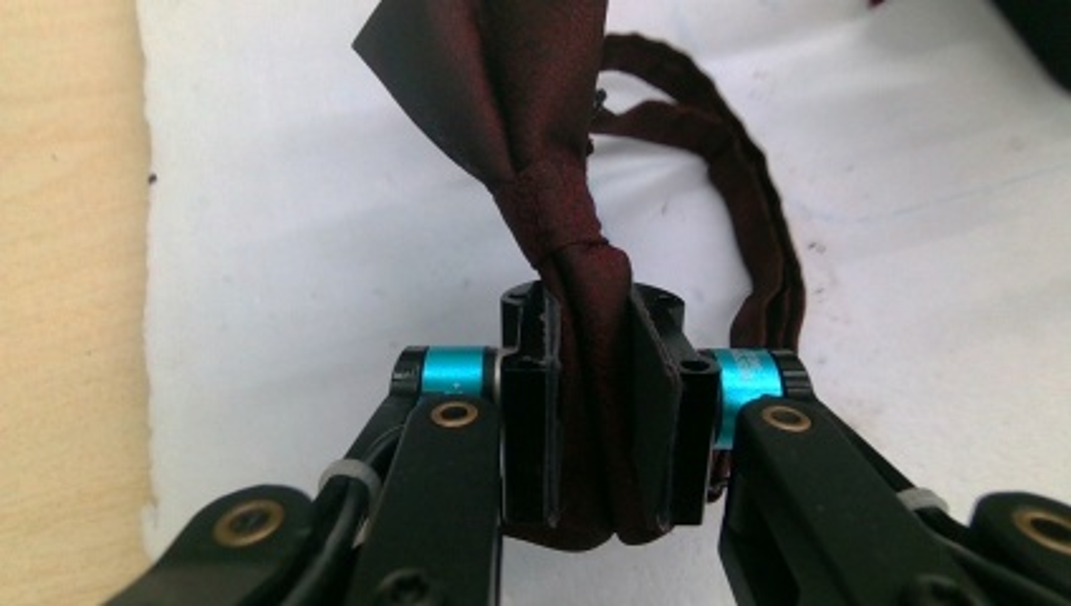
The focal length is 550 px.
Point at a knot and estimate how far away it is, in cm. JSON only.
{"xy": [544, 200], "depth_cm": 8.5}
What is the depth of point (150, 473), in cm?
14.2
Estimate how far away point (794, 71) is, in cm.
18.9
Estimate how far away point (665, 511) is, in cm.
7.9
